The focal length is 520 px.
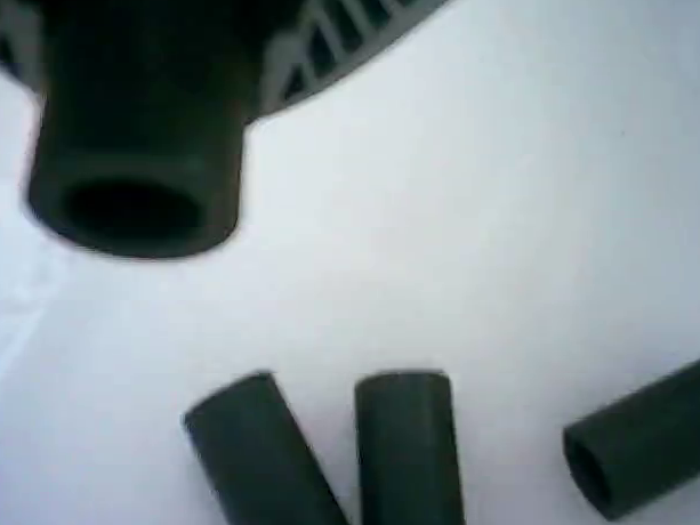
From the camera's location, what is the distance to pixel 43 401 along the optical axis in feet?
0.83

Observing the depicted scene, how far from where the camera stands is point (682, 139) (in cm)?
24.1

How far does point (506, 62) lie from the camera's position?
228 mm

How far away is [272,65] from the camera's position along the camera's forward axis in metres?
0.07

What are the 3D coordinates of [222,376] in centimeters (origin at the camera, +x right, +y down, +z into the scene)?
(-6.3, 5.6, 25.7)

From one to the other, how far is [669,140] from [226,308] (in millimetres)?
221

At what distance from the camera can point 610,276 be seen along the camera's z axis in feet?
0.84

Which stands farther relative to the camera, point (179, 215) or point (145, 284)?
point (145, 284)

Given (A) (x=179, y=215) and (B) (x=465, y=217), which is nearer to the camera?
(A) (x=179, y=215)

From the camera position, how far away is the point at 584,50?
0.750 ft

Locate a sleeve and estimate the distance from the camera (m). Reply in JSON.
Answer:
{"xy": [135, 160], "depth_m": 0.051}

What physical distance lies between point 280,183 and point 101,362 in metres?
0.12

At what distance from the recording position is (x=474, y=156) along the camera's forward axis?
237mm

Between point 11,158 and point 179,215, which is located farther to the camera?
point 11,158

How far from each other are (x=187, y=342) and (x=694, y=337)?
254mm

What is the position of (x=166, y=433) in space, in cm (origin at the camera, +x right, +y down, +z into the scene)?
(-9.3, 8.6, 26.2)

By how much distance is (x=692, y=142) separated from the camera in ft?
0.79

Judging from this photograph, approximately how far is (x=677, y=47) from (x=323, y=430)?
245mm
